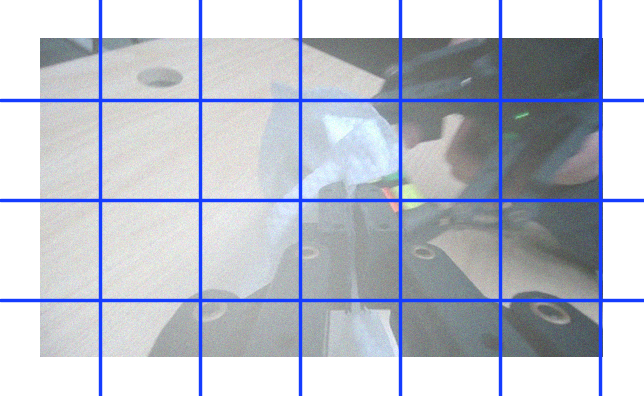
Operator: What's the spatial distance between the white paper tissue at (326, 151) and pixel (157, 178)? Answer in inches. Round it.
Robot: 8
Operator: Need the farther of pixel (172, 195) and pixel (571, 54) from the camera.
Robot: pixel (172, 195)
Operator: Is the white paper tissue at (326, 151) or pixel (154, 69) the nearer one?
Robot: white paper tissue at (326, 151)
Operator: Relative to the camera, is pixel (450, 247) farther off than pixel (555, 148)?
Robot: yes
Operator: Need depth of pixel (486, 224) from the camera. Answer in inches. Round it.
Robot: 5
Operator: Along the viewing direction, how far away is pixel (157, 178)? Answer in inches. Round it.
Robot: 10
